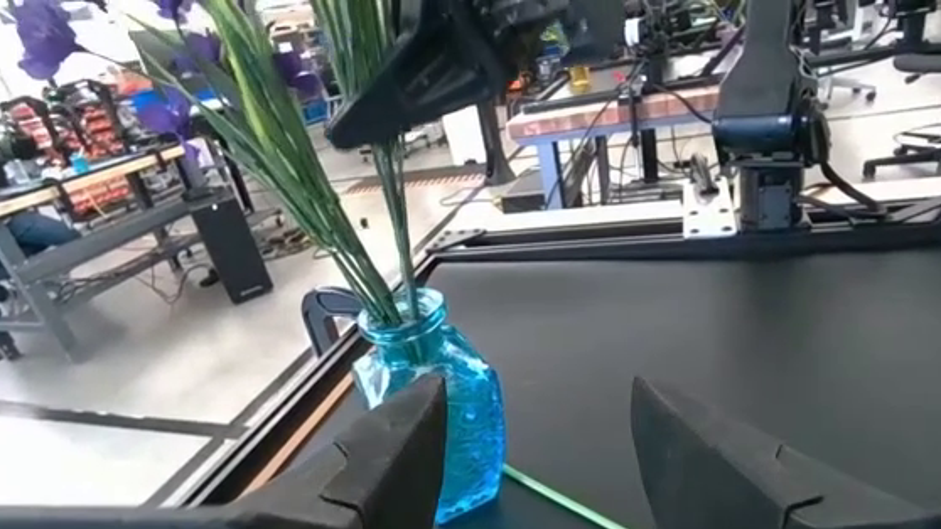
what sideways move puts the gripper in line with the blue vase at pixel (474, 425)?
Left: 2.2 cm.

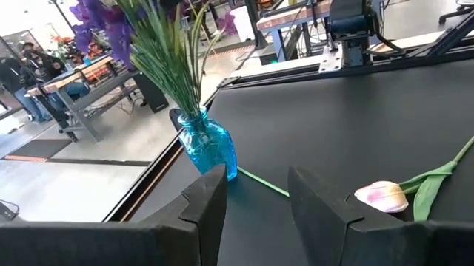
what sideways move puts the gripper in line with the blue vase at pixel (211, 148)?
Left: 5.1 cm.

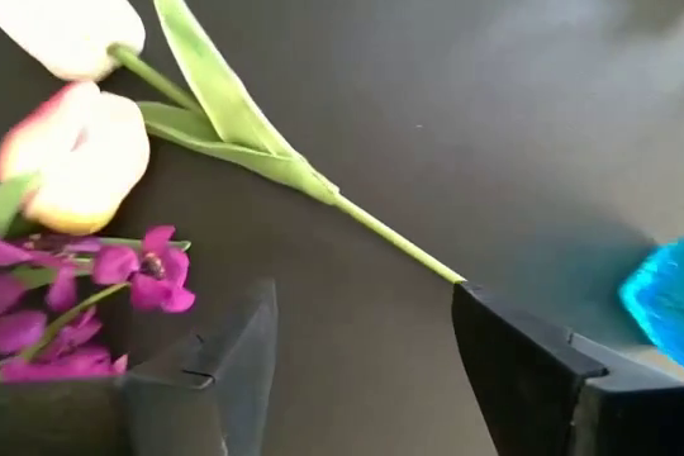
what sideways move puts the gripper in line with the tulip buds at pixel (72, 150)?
Left: 9.8 cm.

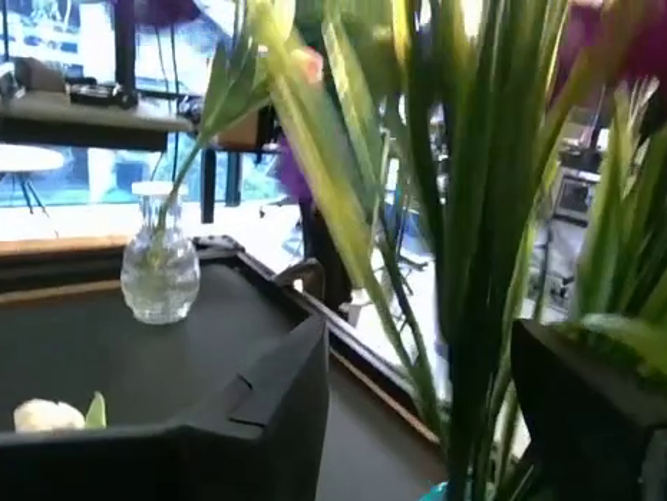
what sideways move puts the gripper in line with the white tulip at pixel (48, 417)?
Left: 24.1 cm.

